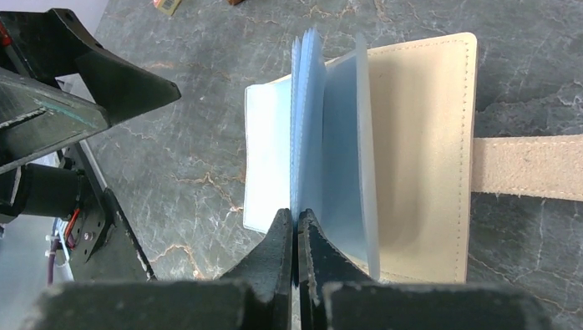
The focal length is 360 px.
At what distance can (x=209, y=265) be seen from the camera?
291 mm

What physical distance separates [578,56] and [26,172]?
20.01 inches

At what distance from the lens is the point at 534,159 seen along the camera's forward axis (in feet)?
0.411

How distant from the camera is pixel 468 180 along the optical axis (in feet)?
0.452

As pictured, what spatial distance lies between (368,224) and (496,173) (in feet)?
0.171

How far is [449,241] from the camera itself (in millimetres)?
143

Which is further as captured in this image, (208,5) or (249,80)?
(208,5)

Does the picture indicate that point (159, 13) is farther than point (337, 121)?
Yes

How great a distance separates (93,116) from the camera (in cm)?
20.9

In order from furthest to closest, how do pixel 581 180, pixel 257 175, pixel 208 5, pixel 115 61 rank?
pixel 208 5
pixel 115 61
pixel 257 175
pixel 581 180

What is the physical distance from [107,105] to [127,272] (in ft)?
0.562

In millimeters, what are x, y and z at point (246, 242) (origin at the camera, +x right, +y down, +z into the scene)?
(-33, 58, 269)

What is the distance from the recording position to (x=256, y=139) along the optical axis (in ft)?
0.760

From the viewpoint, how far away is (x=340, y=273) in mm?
81

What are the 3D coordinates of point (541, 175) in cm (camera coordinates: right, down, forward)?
(8.8, 0.4, 12.4)

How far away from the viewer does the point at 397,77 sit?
0.515 ft

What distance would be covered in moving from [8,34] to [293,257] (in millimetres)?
281

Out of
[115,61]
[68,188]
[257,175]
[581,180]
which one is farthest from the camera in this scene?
[68,188]

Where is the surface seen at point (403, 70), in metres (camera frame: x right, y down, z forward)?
(0.048, -0.040, 0.155)

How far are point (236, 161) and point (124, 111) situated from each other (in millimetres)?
108

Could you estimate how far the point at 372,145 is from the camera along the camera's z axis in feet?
0.459

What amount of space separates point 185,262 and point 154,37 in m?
0.284

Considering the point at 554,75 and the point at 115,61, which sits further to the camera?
the point at 115,61
